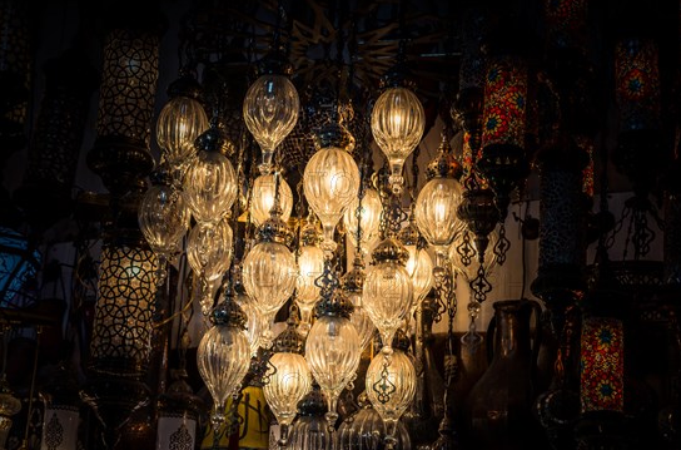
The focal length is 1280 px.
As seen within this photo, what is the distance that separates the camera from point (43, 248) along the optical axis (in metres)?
6.97

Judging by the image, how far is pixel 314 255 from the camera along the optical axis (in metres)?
5.01

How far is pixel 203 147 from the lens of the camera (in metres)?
4.50

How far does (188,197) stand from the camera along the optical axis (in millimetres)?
4501

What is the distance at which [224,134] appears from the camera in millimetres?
4530

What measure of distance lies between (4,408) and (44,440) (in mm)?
307

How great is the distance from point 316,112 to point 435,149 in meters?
1.08

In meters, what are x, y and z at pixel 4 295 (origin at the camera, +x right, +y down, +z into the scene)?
(-1.36, 0.28, 5.19)

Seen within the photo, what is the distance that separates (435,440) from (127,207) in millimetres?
1501

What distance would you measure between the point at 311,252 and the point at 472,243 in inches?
25.4

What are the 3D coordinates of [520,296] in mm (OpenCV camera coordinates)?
(803, 319, 5698)

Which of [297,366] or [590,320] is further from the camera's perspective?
[297,366]

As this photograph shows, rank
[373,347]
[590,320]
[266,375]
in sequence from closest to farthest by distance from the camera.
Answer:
[590,320], [266,375], [373,347]

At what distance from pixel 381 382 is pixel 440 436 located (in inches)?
16.6

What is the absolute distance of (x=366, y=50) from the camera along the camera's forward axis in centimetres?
514

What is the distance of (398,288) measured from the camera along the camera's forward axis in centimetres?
441

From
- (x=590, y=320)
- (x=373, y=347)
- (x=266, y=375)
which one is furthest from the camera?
(x=373, y=347)

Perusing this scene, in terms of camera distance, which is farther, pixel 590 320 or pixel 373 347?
pixel 373 347

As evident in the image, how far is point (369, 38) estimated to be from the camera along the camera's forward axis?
16.6 feet

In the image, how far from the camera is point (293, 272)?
448 cm

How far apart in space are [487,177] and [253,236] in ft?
6.21

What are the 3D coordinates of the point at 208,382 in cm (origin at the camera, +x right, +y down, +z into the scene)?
(-45, 53, 434)
